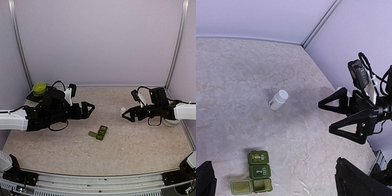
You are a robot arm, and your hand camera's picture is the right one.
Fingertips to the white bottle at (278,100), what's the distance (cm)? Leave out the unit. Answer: 28.2
